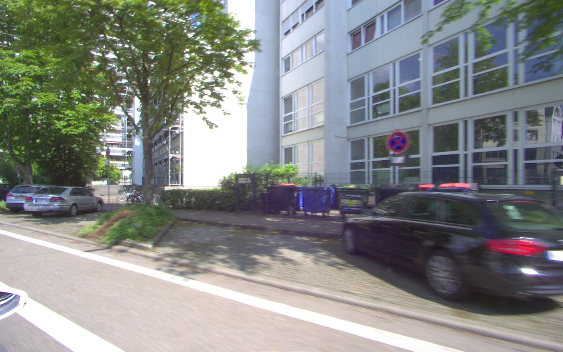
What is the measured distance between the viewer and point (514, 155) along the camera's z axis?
1106 cm

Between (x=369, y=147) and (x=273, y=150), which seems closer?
(x=369, y=147)

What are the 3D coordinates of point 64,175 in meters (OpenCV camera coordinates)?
(-18.95, -0.49, 25.08)

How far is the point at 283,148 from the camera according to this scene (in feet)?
73.5

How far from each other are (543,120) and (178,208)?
1959cm

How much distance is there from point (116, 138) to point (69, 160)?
39.6 m

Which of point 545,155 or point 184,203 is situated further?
point 184,203

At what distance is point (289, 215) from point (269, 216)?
36.3 inches

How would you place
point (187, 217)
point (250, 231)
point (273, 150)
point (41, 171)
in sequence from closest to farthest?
1. point (250, 231)
2. point (187, 217)
3. point (273, 150)
4. point (41, 171)

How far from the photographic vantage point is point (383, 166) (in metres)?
19.9

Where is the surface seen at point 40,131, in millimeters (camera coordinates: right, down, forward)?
(-16610, -3296, 19806)

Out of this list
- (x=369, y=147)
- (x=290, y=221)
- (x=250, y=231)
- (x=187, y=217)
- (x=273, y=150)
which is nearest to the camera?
(x=250, y=231)

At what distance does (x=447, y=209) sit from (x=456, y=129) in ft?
43.7

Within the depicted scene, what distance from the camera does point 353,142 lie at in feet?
61.8

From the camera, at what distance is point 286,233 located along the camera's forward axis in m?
9.93

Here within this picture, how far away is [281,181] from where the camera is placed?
53.7 ft

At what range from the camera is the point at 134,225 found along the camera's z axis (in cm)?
781

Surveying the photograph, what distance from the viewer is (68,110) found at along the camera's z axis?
1814 cm

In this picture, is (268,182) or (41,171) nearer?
(268,182)

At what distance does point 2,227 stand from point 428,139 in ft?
58.6

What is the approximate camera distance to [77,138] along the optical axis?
69.1 ft

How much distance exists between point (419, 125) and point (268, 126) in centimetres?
1248

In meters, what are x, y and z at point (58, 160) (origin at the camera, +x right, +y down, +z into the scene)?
(-19.02, -1.73, 24.53)
